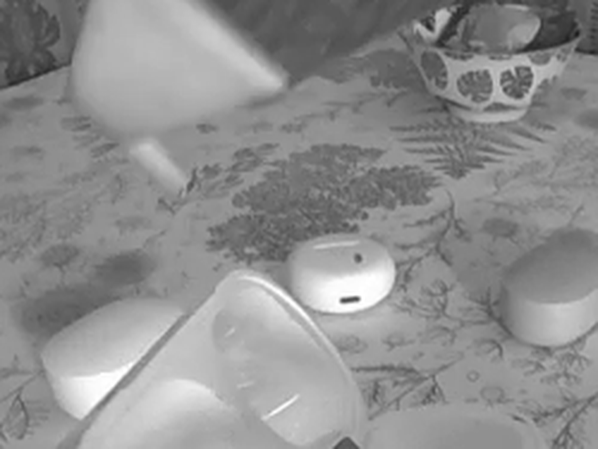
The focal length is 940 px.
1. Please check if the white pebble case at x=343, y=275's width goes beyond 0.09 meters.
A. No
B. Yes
A. No
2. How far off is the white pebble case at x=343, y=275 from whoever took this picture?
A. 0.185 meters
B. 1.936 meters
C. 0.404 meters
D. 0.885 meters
C. 0.404 meters
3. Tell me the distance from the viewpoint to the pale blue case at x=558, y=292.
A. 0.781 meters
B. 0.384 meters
B. 0.384 meters
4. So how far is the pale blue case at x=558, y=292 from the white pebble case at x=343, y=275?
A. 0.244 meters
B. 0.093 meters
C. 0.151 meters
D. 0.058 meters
B. 0.093 meters
